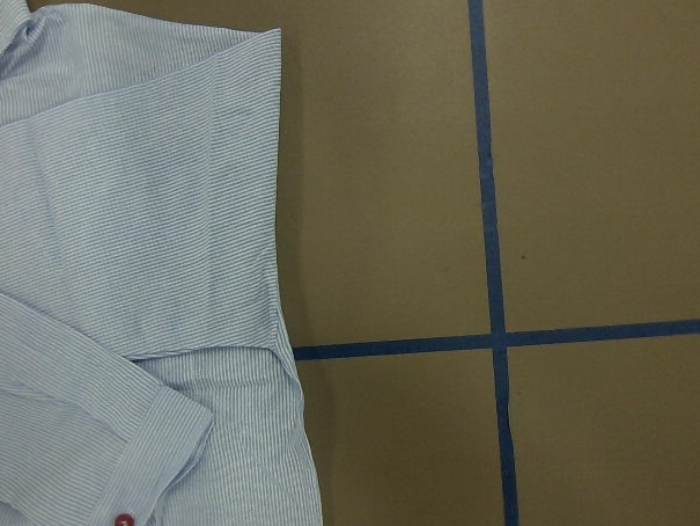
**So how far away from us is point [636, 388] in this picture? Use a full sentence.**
The range from the camera to point [636, 388] is 370 millimetres.

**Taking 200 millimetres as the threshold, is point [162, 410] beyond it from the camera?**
yep

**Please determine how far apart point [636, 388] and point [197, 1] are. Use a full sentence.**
The straight-line distance between point [636, 388] and point [197, 1] is 414 millimetres.

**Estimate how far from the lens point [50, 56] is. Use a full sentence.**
The camera sees point [50, 56] at a depth of 390 millimetres.

